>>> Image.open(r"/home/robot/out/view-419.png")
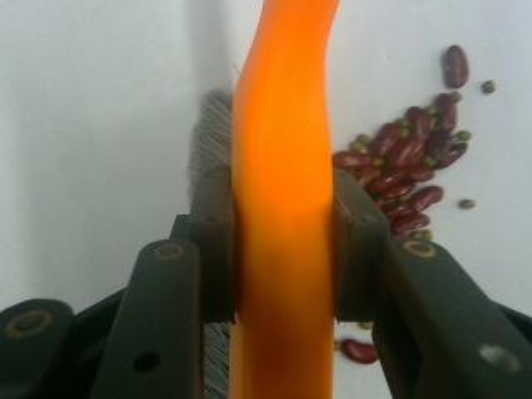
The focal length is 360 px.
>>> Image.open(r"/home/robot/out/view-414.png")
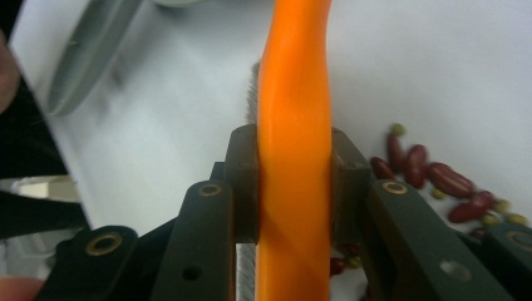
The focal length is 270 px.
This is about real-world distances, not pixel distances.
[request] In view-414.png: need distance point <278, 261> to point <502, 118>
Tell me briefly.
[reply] The distance separating point <278, 261> and point <502, 118> is roughly 0.093 m.
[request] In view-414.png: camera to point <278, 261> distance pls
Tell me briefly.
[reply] Point <278, 261> has a depth from the camera of 0.080 m.
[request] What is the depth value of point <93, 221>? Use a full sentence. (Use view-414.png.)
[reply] The estimated depth of point <93, 221> from the camera is 0.220 m.
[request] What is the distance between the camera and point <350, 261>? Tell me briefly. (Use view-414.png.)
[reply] The distance from the camera to point <350, 261> is 0.120 m.
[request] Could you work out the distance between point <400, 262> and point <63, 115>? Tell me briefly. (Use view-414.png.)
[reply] The distance of point <400, 262> from point <63, 115> is about 0.214 m.
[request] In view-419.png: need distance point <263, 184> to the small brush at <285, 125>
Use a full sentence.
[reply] In the real scene, point <263, 184> and the small brush at <285, 125> are separated by 0.014 m, point to point.
